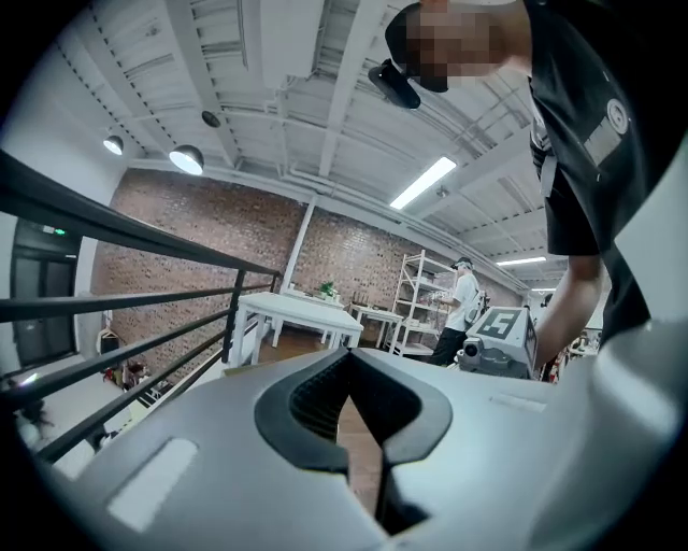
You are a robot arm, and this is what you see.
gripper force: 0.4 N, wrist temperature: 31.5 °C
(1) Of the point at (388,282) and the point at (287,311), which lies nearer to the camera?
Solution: The point at (287,311) is the nearer one.
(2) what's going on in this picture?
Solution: a fisheye view past a black and grey gripper shows a person in a dark apron holding a grey handheld device, with another person, some tables and a brick wall behind in a big room.
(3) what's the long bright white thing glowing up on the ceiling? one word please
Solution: light
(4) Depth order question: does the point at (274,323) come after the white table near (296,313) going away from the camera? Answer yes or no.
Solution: yes
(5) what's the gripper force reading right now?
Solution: 0.4 N
